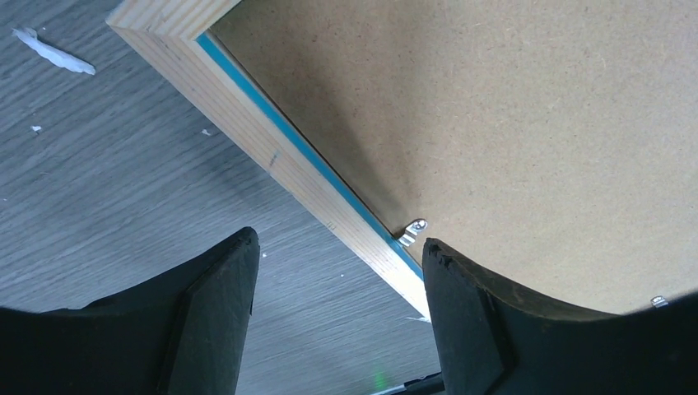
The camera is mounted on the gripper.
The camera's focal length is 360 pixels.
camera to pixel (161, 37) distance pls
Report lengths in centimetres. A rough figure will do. 8
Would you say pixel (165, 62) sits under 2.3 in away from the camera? Nope.
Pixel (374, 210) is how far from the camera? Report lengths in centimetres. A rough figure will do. 15
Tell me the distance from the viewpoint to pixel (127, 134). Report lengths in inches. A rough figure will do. 5
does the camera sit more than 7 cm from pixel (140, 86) Yep.
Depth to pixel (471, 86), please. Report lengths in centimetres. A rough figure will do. 12
